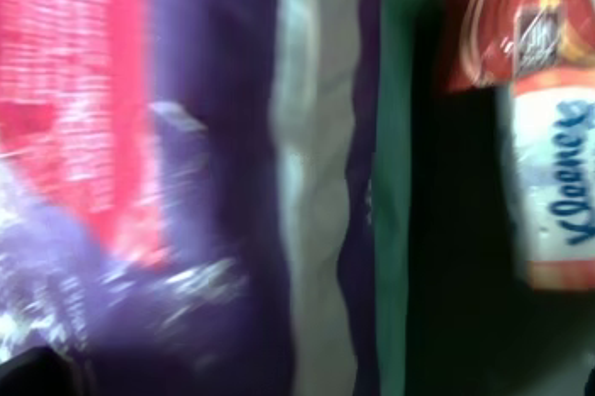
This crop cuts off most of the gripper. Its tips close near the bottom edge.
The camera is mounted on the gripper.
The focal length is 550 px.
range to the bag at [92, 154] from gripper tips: 5.2 centimetres
